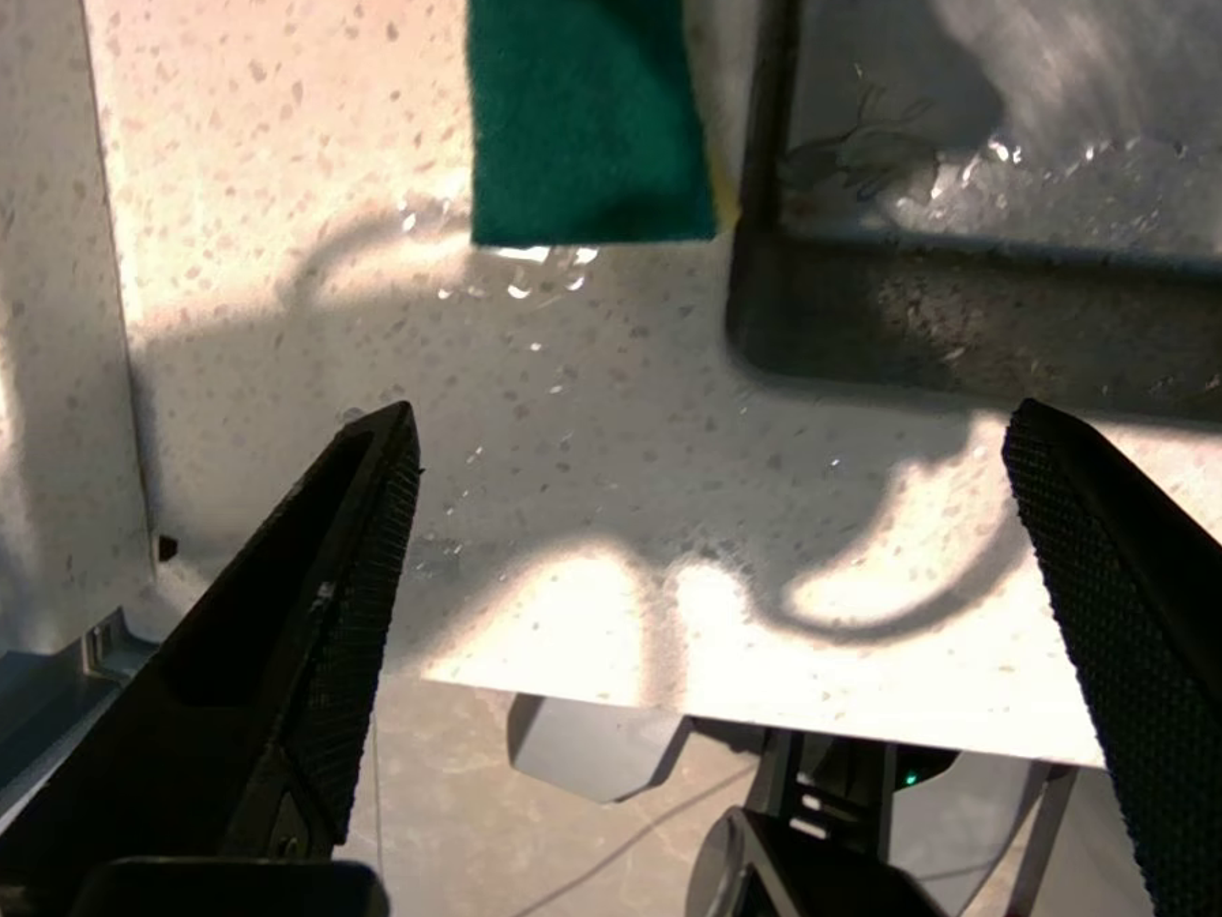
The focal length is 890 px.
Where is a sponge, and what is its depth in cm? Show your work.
Pixel: (593, 177)
Endpoints: (473, 109), (693, 104)
Size in the image = √((693 - 473)² + (109 - 104)²) = 220 px
Actual size ≈ 5.0 cm
Depth = focal length × actual size / size in the image = 890 × 5.0 / 220 = 20.2 cm
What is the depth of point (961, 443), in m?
0.216
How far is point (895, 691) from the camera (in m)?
0.241
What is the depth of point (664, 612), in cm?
24.4
